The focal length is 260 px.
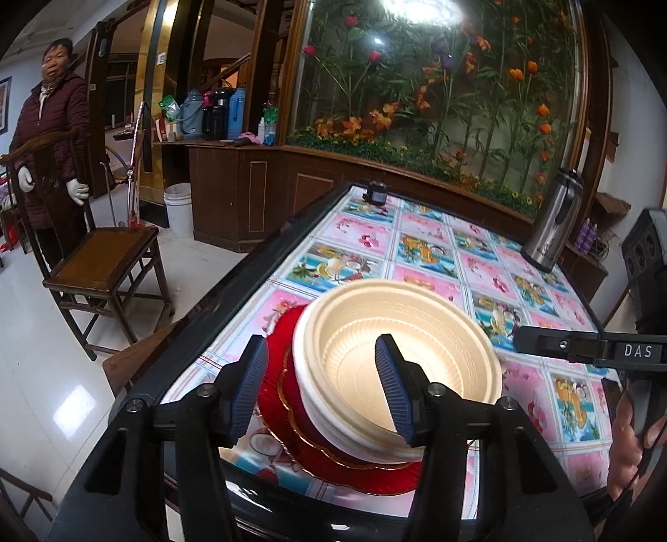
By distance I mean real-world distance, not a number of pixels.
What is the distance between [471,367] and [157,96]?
2.26 meters

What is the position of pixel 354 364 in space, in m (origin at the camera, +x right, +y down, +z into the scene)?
(0.026, 0.069, 0.186)

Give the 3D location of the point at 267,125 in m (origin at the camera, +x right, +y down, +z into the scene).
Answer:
(-0.324, -0.898, 1.356)

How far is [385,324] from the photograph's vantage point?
0.21 m

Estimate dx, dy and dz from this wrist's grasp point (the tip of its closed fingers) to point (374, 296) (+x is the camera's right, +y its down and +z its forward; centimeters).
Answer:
(4.4, -1.6, 7.6)

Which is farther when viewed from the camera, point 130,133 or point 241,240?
point 130,133

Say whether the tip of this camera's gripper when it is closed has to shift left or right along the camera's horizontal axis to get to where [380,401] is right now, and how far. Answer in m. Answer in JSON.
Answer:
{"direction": "right", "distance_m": 0.043}

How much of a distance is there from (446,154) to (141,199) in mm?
2409

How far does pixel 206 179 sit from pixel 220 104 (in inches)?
22.22

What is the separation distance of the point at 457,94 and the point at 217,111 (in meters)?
1.45

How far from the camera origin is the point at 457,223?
2.233ft

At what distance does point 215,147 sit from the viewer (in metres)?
1.35

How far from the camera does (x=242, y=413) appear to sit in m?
0.08

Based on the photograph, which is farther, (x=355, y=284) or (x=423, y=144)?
(x=423, y=144)

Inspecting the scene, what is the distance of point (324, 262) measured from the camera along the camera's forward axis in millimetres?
406

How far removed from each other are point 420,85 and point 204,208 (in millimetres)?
1569

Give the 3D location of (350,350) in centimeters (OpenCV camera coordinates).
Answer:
(2.3, 6.0, 19.3)

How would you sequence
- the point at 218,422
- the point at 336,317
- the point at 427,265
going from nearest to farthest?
the point at 218,422 < the point at 336,317 < the point at 427,265

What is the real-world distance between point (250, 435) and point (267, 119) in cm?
158.6

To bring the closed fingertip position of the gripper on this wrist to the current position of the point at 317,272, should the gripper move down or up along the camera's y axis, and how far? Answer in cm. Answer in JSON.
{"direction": "up", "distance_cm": 3.6}

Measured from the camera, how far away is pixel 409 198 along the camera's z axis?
29.89 inches

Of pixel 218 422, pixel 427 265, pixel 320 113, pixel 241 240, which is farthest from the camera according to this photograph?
pixel 241 240

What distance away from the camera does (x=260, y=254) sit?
394mm

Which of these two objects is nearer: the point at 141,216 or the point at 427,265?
the point at 427,265

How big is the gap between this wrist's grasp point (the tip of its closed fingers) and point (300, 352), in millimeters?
23

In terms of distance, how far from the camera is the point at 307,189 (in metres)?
1.51

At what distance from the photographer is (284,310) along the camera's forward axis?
305 mm
